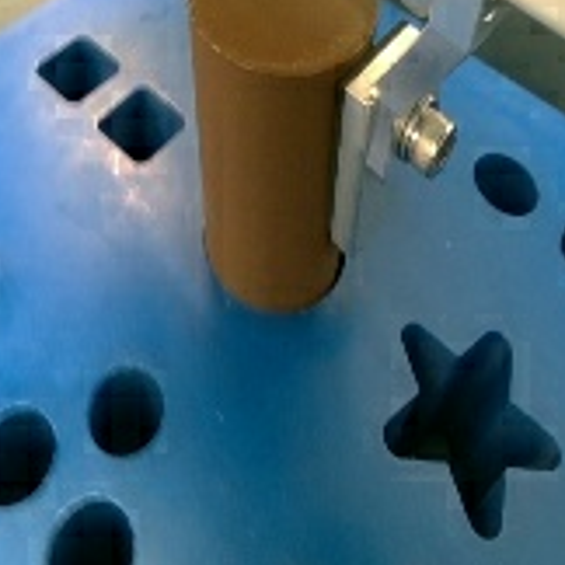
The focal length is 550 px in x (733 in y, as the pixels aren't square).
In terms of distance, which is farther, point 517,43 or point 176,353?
point 517,43

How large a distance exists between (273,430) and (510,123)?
0.13m

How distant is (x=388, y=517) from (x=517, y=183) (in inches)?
4.39

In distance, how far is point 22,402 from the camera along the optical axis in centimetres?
13.3

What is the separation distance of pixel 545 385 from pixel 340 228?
0.235ft

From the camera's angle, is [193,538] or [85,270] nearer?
[193,538]

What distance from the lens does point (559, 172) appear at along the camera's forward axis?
193mm

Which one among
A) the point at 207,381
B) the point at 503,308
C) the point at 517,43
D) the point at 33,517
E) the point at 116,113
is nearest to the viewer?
the point at 33,517

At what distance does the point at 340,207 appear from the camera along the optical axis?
123 mm

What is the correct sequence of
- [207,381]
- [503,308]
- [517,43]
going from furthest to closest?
1. [517,43]
2. [503,308]
3. [207,381]

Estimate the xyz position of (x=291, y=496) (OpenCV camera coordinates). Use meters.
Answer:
(0.002, 0.038, 0.130)

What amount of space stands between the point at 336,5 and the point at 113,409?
9.5cm

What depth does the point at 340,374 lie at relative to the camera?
0.481ft

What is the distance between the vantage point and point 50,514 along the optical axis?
12.2 centimetres

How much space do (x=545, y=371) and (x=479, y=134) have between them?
0.07 m

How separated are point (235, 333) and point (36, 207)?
0.07m

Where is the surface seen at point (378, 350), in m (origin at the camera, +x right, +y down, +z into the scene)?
(0.026, 0.014, 0.151)

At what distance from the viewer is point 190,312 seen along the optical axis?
0.493 ft

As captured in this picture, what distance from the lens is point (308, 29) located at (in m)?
0.10

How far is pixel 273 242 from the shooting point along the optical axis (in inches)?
5.04

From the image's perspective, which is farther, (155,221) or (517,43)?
(517,43)

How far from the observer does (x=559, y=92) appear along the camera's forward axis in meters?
0.25

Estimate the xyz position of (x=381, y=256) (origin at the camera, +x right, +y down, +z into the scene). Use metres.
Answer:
(0.030, -0.006, 0.167)
